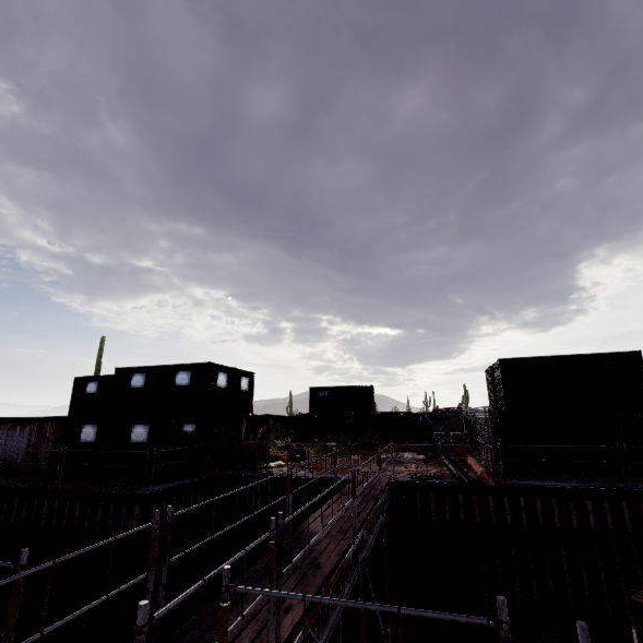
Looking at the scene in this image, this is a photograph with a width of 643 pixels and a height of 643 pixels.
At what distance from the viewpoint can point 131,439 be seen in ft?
50.6

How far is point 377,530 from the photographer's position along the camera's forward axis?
976 centimetres

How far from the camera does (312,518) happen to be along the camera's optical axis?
338 inches

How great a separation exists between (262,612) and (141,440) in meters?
13.0

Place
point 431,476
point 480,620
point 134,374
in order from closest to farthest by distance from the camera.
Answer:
point 480,620, point 431,476, point 134,374

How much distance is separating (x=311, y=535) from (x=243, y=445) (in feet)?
35.3

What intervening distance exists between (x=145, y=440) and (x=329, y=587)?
1265 cm

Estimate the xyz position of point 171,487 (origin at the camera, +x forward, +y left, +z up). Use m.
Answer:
(12.95, 5.50, -6.21)

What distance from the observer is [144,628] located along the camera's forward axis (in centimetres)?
201

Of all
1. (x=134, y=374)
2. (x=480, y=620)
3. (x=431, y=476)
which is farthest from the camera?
(x=134, y=374)

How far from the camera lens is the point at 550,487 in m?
11.8

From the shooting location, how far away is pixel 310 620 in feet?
14.5

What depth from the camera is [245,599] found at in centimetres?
479

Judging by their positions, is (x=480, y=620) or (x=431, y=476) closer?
(x=480, y=620)

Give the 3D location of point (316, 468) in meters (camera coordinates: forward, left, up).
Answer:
(16.05, 0.23, -6.89)

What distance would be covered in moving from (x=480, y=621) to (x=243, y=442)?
16886 mm

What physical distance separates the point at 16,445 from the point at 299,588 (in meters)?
19.0

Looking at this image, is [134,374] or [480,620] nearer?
[480,620]

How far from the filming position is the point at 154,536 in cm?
402

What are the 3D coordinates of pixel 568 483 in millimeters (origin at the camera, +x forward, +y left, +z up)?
(12392, -8904, -5906)

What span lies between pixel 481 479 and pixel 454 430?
20508 mm

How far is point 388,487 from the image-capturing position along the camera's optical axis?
1238 centimetres
